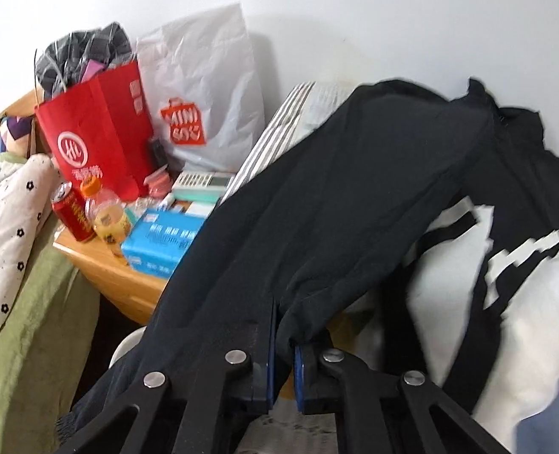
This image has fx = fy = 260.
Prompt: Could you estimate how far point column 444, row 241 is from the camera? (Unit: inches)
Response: ~6 in

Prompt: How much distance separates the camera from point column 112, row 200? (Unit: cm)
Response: ~31 cm

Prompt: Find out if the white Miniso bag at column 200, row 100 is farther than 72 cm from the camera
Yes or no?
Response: no

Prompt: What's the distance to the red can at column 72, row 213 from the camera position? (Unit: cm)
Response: ~36 cm

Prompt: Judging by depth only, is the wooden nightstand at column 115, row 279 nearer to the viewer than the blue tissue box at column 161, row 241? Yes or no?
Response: no

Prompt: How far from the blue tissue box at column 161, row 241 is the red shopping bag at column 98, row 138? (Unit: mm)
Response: ~243 mm

